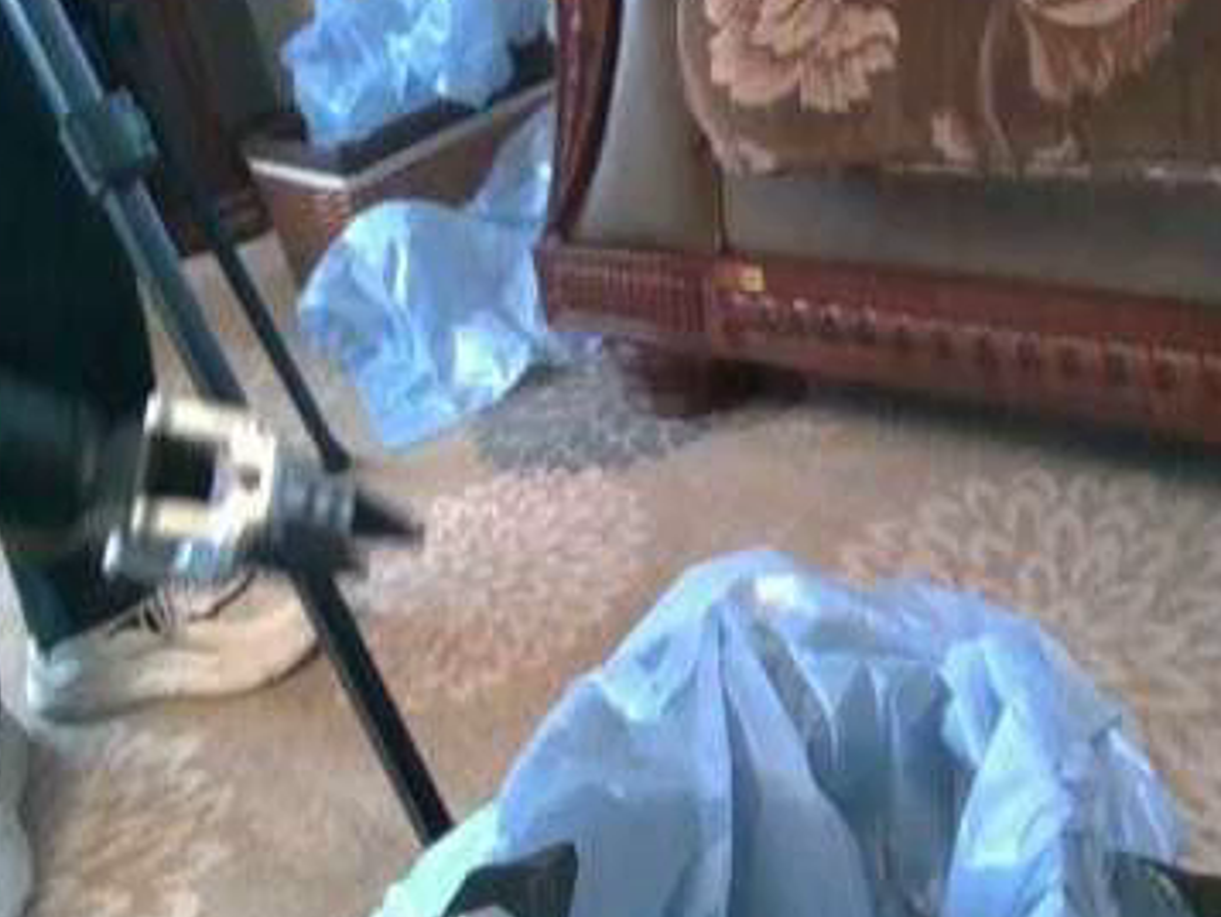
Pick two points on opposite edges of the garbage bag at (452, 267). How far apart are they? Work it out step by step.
Physical size ≈ 25.8 cm
Endpoints: (416, 202), (515, 377)
Size in pixels = sqrt((515 - 416)^2 + (377 - 202)^2) = 201 px
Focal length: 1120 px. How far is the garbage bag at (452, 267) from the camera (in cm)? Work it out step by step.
Depth = focal length * physical size / size in pixels = 1120 * 25.8 / 201 = 143.8 cm
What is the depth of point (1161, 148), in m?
0.752
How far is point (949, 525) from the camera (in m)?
1.025
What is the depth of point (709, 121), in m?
0.979
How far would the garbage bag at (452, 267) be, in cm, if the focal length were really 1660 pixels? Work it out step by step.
Depth = focal length * physical size / size in pixels = 1660 * 25.8 / 201 = 213.1 cm
